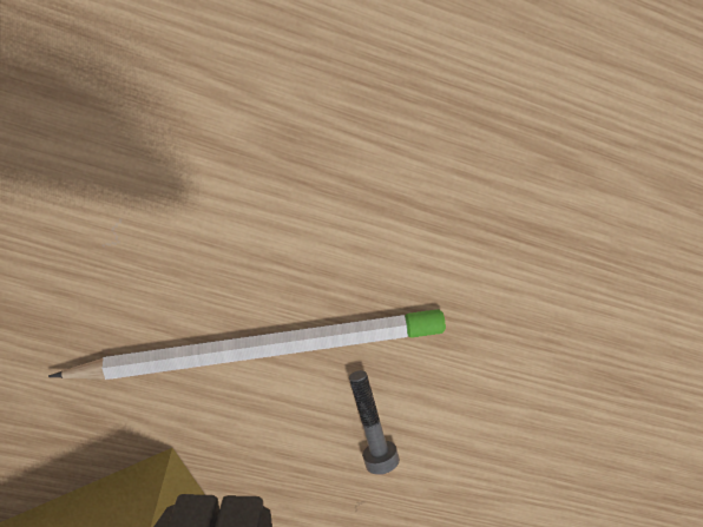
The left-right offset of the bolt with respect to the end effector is 2.4cm to the right.
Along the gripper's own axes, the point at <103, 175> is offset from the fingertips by 5.1cm to the left, 1.8cm up and 9.8cm forward.
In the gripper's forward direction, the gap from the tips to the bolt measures 8.6cm.
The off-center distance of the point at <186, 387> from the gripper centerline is 3.6cm to the left.
